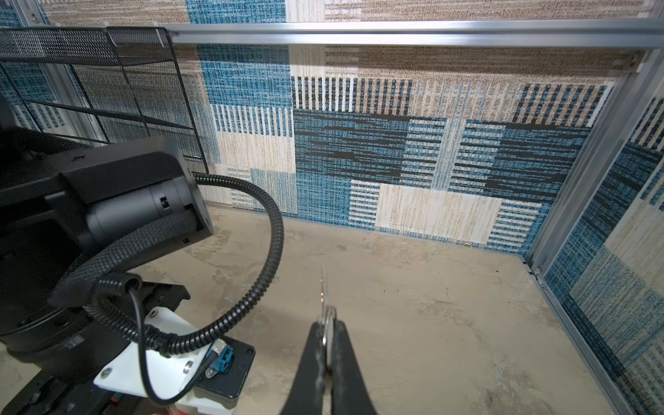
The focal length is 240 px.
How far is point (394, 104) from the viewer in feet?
1.549

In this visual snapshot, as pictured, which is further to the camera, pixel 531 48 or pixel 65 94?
pixel 65 94

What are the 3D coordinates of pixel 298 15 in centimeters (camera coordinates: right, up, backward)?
(-6.3, 33.3, -43.2)

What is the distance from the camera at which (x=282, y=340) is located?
0.349m

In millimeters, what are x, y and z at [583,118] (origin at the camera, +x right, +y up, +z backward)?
(432, 143, -412)

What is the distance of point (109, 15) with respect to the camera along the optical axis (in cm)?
50.7

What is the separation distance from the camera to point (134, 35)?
465 millimetres

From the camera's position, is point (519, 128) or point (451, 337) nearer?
point (451, 337)

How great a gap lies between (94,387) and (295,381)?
0.594ft

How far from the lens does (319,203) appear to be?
61.5 cm

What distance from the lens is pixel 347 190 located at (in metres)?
0.582

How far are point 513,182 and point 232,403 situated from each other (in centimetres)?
56.9

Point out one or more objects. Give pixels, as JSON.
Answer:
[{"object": "held key", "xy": [325, 288]}]

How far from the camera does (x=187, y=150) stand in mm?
619

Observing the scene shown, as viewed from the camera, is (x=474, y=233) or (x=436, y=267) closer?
(x=436, y=267)

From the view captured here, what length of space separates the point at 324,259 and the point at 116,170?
396 millimetres

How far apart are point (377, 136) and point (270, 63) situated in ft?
0.873

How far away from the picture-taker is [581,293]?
0.430 m
